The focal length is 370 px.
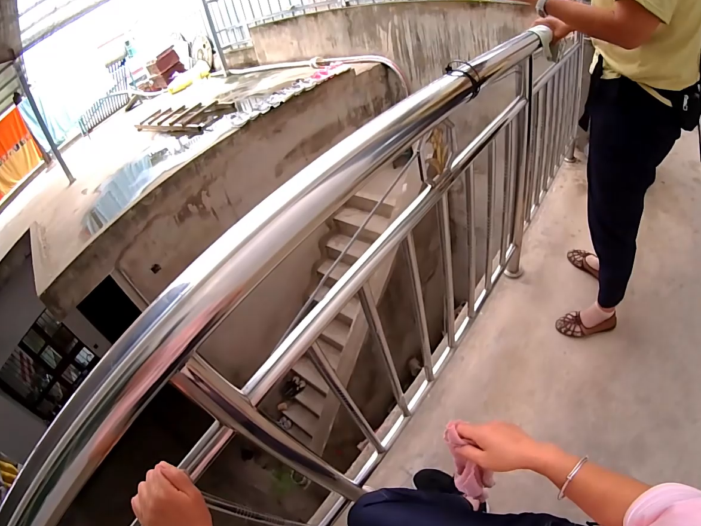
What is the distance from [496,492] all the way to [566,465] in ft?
2.209

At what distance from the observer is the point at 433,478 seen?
861mm

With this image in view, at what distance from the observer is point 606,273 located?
973 mm

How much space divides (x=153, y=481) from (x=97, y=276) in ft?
8.548

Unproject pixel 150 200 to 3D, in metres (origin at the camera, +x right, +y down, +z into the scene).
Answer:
(-1.539, -0.483, 2.498)

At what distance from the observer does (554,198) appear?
1724 mm

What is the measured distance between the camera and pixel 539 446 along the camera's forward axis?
1.244 feet

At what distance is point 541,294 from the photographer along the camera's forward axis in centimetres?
128.8

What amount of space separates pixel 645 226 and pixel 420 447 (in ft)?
4.714

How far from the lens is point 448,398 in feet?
3.658

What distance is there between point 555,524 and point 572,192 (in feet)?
5.765

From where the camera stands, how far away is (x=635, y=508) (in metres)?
0.204

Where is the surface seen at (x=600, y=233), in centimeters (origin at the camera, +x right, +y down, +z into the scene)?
(72.6, -9.4, 89.9)

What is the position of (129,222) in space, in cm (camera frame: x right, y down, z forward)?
(-164.6, -30.8, 236.9)

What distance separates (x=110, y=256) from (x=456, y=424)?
2656 mm

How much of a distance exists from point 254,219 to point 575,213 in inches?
68.89

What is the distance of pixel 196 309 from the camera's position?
1.030 ft

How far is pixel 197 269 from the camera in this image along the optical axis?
0.327 m
